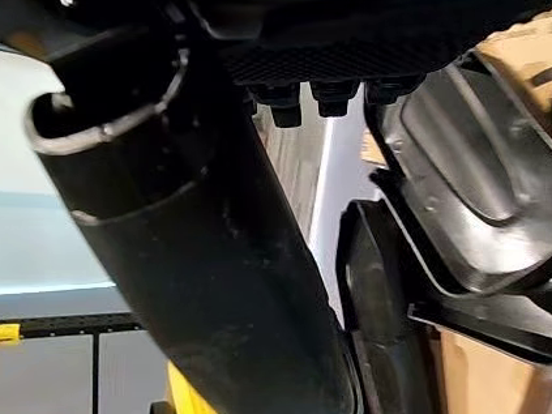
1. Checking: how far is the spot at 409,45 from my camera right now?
The depth is 0.064 meters.
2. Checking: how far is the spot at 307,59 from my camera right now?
The depth is 0.069 meters.
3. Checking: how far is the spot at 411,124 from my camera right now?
The depth is 0.350 meters.
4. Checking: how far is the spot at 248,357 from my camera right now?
The depth is 0.082 meters.
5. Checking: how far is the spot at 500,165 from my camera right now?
The depth is 0.283 meters.
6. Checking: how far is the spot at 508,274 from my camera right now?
The depth is 0.275 meters.
